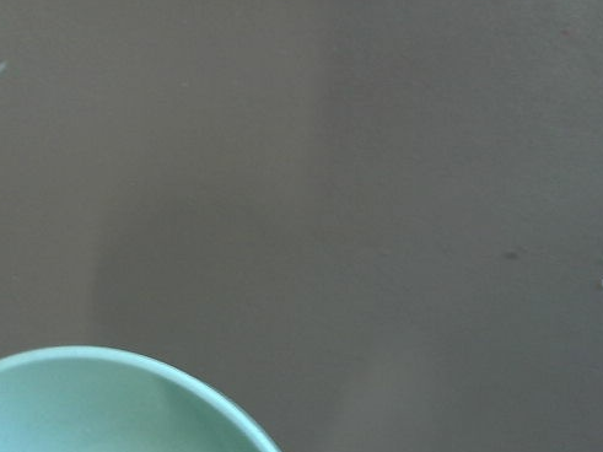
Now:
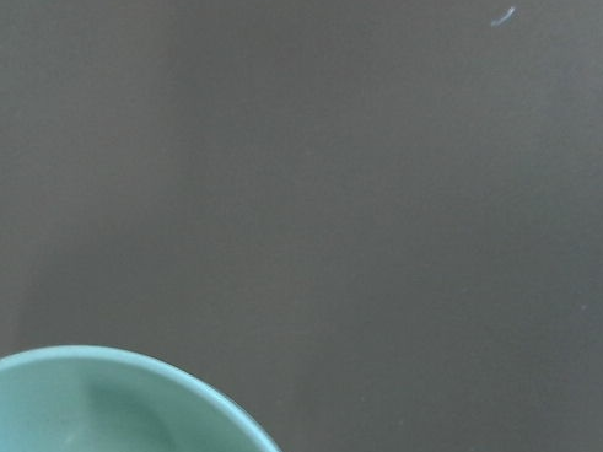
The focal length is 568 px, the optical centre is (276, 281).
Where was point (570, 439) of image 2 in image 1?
hidden
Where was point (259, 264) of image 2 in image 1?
out of view
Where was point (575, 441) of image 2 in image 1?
hidden
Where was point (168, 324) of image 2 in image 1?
out of view
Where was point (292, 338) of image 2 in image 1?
out of view
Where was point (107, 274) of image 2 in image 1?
out of view
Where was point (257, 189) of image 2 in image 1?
out of view
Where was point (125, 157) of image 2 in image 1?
out of view
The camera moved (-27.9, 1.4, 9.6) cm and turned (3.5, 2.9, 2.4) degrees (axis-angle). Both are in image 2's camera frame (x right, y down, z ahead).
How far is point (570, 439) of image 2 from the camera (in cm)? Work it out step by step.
Same point in image 1: hidden, so can't triangulate
Estimated depth ≈ 21.4 cm
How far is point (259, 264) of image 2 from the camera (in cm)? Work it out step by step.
Same point in image 1: out of view, so can't triangulate
Estimated depth ≈ 25.5 cm
